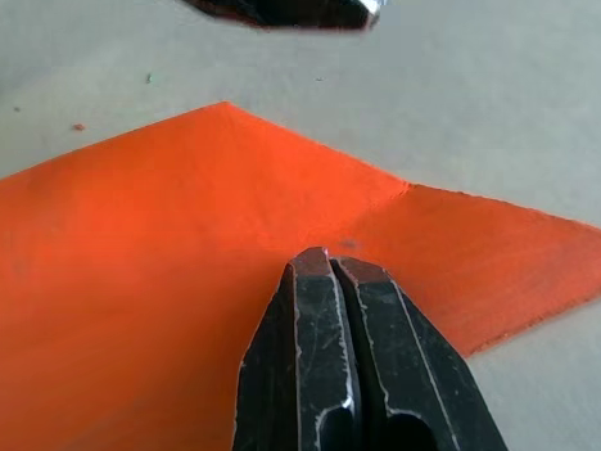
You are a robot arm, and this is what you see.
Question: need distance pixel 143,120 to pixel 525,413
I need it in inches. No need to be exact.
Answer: 5

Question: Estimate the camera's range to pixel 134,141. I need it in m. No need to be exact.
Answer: 0.13

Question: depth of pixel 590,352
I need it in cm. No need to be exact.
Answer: 9

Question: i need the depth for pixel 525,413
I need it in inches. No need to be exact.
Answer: 4

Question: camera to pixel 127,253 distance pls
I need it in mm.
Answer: 110

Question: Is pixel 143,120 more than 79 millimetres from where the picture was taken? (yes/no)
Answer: Yes

